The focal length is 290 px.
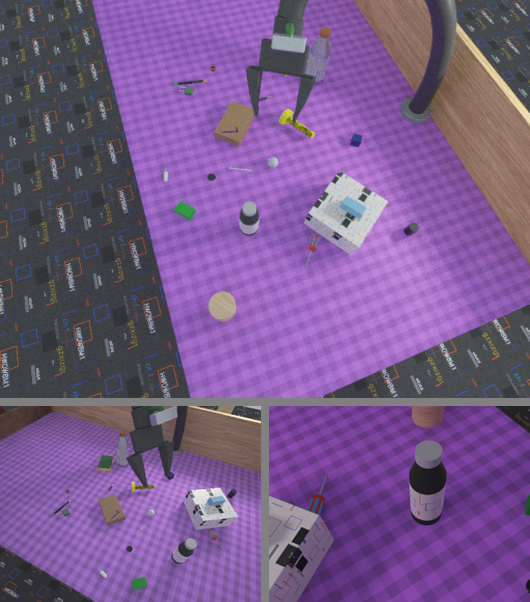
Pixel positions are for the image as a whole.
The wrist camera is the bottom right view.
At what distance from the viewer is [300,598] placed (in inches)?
14.60

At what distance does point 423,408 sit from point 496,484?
0.581ft

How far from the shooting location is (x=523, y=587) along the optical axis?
36.2 centimetres

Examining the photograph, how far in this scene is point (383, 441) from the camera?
20.29 inches

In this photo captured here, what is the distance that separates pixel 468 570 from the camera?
37.8cm

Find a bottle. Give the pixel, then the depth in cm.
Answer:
(427, 483), 33.7 cm

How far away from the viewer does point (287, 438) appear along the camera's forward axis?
534mm

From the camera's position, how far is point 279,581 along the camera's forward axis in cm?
31.8

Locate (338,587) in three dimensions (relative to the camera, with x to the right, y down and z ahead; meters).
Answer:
(-0.081, 0.111, 0.376)

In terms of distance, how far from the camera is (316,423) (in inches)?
21.75

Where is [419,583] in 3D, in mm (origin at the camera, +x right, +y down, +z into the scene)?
(26, 104, 373)

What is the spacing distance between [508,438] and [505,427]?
0.027 meters

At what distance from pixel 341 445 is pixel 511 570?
345 mm

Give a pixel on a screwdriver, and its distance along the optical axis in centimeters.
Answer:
(317, 500), 42.9 centimeters

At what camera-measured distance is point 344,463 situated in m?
0.493
